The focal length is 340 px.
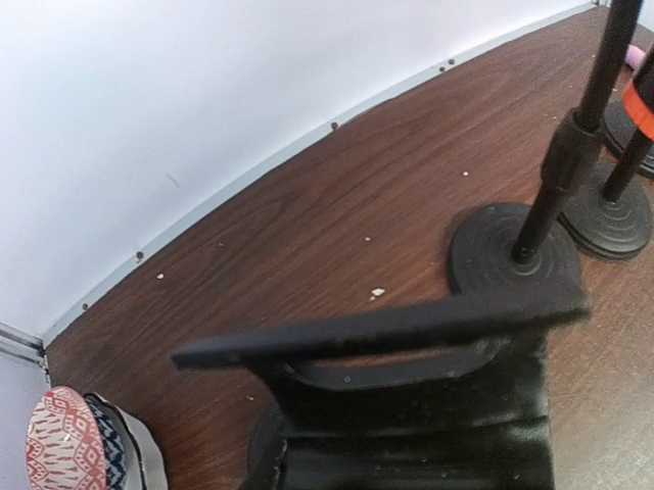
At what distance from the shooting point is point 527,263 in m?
0.224

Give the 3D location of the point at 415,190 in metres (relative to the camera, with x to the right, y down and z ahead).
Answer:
(0.071, -0.058, 0.298)

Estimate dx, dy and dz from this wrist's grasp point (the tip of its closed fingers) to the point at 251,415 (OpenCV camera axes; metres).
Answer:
(-0.065, 0.068, 0.143)

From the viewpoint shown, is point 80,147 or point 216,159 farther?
point 216,159

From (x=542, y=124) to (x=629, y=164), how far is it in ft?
0.452

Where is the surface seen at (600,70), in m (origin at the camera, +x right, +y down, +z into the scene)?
(0.099, -0.069, 0.090)

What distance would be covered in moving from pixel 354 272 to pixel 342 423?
0.669ft

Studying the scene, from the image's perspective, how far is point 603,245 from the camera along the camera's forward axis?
0.721 ft

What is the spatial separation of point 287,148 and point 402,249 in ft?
0.601

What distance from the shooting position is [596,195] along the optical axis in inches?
9.31

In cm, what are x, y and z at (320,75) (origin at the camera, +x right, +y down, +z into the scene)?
(-1.7, -19.3, 33.4)

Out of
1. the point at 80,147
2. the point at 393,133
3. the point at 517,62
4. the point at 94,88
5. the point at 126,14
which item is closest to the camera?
the point at 126,14

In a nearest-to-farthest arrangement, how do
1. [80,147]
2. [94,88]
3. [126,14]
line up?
[126,14] < [94,88] < [80,147]

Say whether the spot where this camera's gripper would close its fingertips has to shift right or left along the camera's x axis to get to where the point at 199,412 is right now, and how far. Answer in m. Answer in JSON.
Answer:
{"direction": "left", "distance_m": 0.111}

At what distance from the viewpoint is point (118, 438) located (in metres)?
0.197

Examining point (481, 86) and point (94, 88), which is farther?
point (481, 86)

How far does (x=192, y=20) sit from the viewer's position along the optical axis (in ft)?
0.735

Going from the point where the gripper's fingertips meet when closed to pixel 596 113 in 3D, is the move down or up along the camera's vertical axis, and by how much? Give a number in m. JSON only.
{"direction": "up", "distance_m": 0.111}

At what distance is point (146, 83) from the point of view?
0.240m

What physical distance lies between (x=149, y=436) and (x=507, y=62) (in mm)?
571

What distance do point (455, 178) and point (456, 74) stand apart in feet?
0.576

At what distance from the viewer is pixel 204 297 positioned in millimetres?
293

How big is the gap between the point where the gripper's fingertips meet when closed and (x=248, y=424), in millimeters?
173

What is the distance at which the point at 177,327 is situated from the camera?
0.285 metres

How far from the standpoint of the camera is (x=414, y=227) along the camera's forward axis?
281 mm

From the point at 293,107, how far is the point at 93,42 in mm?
216

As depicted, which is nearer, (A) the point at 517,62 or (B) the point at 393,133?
(B) the point at 393,133
